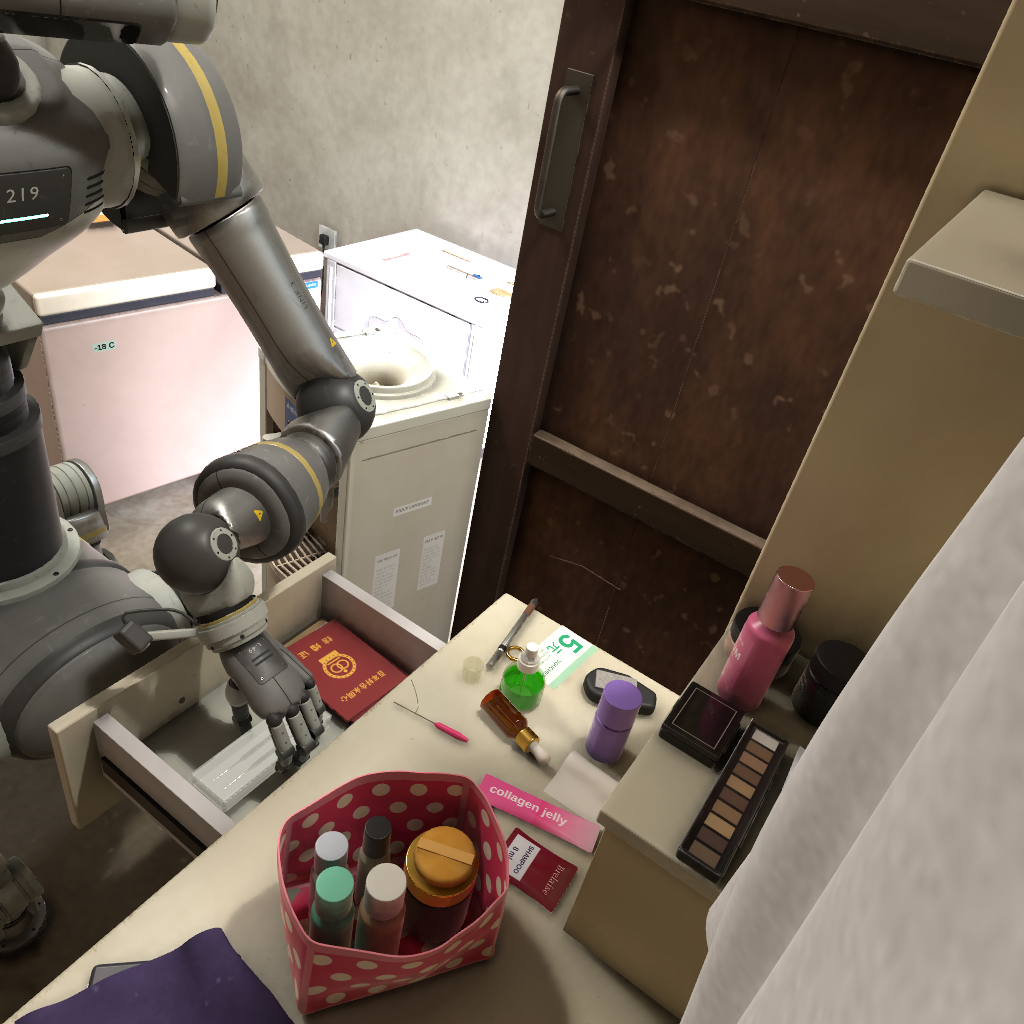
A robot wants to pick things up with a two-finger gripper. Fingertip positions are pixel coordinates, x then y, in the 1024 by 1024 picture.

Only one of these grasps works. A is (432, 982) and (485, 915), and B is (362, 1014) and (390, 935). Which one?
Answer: B

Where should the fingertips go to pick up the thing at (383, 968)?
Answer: [[393, 1000], [395, 951]]

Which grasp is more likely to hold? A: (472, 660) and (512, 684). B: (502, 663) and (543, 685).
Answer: B

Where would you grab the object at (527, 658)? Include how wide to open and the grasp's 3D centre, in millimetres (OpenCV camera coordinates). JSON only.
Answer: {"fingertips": [[504, 664], [548, 676]], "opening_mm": 43, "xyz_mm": [14, 150, 764]}

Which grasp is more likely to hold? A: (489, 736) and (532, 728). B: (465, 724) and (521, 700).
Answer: A

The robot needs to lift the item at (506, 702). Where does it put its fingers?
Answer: [[497, 745], [532, 725]]

